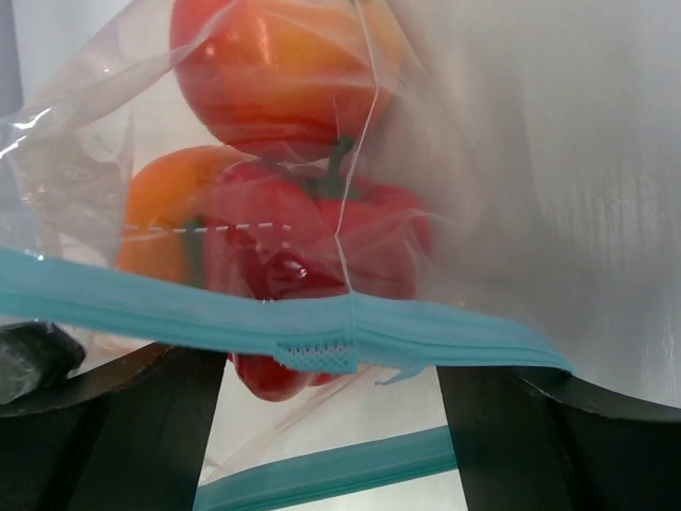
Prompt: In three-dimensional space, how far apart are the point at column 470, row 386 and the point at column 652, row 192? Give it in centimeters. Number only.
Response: 7.2

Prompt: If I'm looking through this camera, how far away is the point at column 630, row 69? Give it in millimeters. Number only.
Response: 113

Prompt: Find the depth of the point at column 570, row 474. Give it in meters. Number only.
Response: 0.064

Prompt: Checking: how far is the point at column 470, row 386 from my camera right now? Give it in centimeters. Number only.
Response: 11.0

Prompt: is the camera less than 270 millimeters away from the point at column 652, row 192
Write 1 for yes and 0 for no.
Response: 1

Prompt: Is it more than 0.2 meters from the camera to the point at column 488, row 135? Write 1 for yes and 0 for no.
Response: 0

